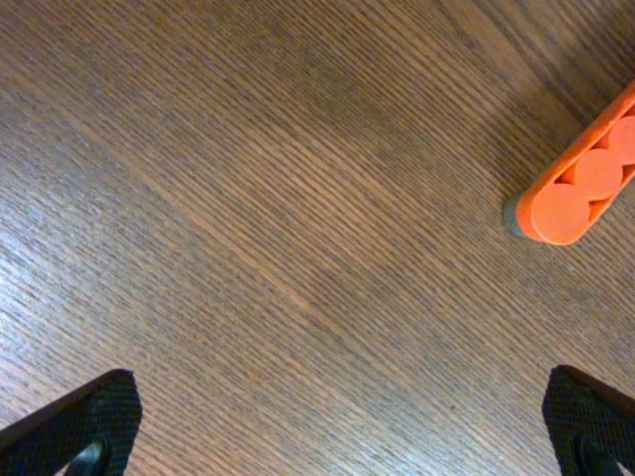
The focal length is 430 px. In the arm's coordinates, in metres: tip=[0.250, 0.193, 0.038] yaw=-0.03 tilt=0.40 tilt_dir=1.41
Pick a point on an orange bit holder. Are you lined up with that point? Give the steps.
Orange bit holder: at (550, 213)
Spot straight below the gripper: (334, 329)
Error right in the image ≈ 0.063 m
Error up in the image ≈ 0.040 m
Image right, in the arm's axes = (cos(yaw), sin(yaw)) = (cos(-0.03), sin(-0.03)) = (1.000, -0.030)
Image up, in the arm's axes = (-sin(yaw), cos(yaw)) = (0.030, 1.000)
Move = error right × image right + error up × image up = 0.063 × (1.000, -0.030) + 0.040 × (0.030, 1.000) = (0.064, 0.038) m
New position = tip + move = (0.250, 0.193) + (0.064, 0.038) = (0.314, 0.231) m
Distance to move = √(0.064² + 0.038²) = 0.074 m
Lined up (within 0.02 m)? 0.074 ≥ 0.02, so no
